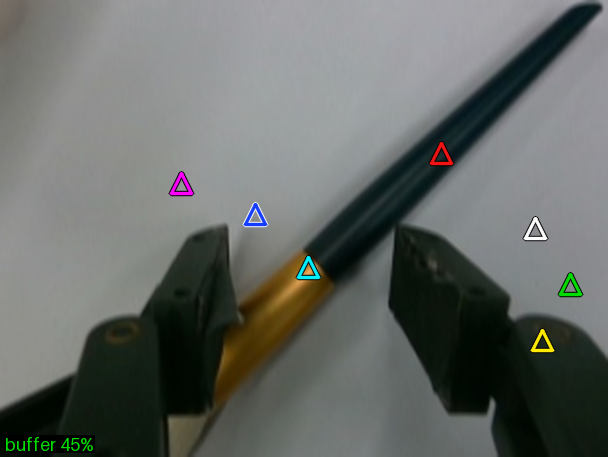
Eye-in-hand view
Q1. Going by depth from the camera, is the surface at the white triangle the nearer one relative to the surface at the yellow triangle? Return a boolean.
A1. False

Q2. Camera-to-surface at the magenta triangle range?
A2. 11.8 cm

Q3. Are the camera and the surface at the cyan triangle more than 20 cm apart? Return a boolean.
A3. False

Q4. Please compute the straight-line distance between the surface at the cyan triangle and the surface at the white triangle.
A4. 6.6 cm

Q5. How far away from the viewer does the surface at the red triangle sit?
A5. 11.2 cm

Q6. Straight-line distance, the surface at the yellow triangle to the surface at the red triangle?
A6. 6.0 cm

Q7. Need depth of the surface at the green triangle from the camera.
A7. 12.0 cm

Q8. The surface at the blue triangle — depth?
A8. 11.8 cm

